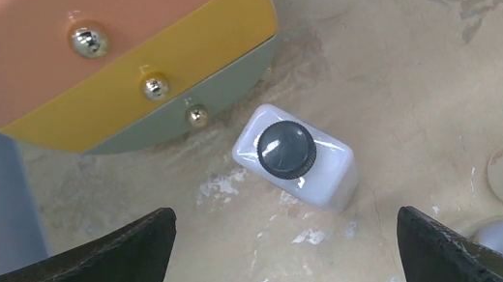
The direct distance between the black cap at pixel 286,145 and the bottle at pixel 310,164 works out to 2.0 centimeters.
The black cap at pixel 286,145 is roughly 3.5 centimeters across.
The image puts the black cap at pixel 286,145 at a depth of 22.7 centimeters.
The bottle at pixel 310,164 lies at roughly 23.3 centimeters from the camera.
